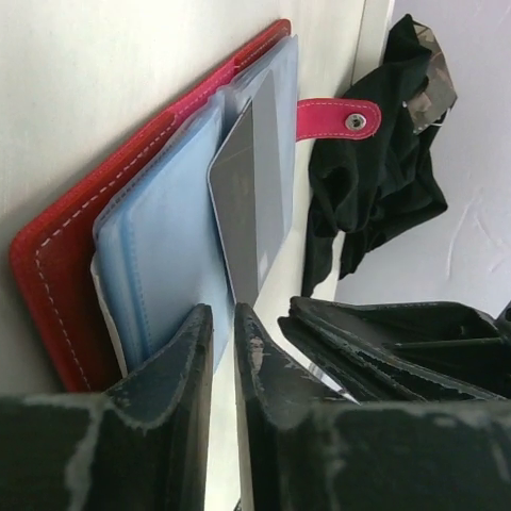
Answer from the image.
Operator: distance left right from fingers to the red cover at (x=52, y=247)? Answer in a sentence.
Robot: It's 1.2 inches to the left.
